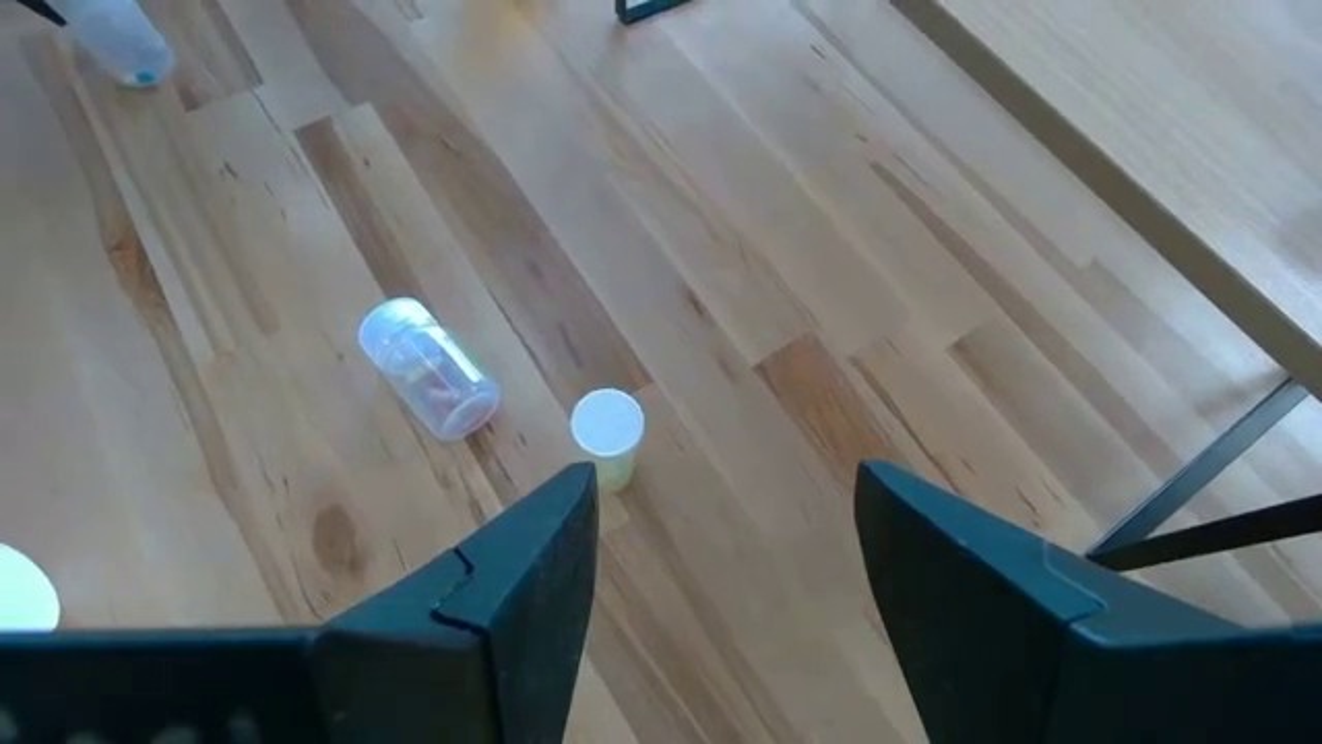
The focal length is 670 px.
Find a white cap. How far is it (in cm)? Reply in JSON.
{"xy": [608, 412], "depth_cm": 24.6}
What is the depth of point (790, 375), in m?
0.327
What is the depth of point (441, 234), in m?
0.344
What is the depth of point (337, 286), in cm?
32.7
